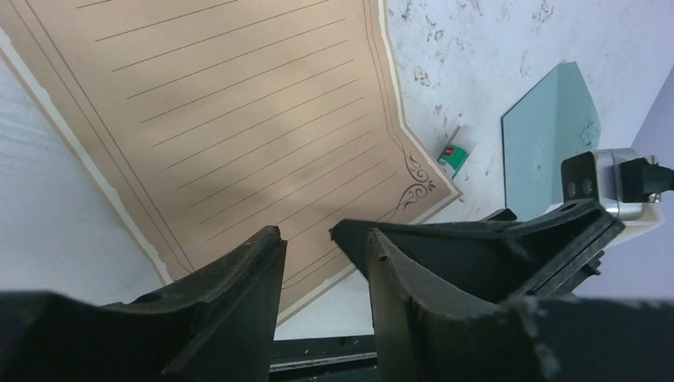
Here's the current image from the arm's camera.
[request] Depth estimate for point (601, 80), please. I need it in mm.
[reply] Looks like 476 mm.
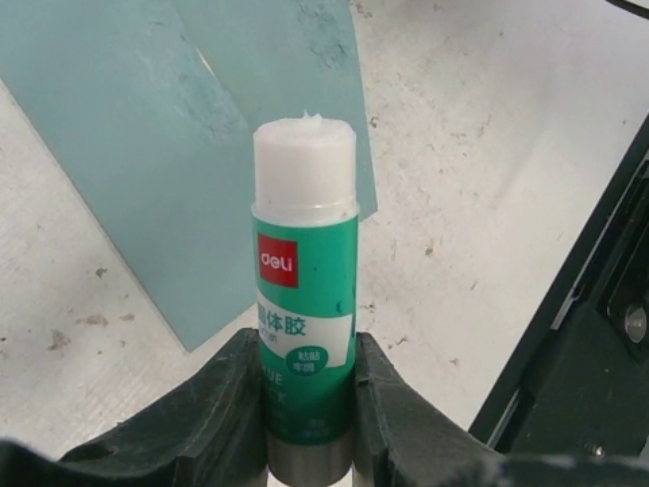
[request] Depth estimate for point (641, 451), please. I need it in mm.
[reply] Looks like 449 mm.
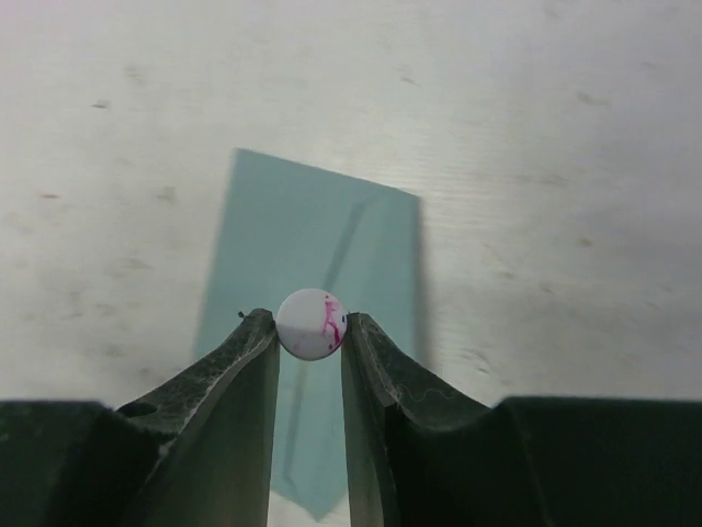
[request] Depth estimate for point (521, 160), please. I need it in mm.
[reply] Looks like 264 mm.
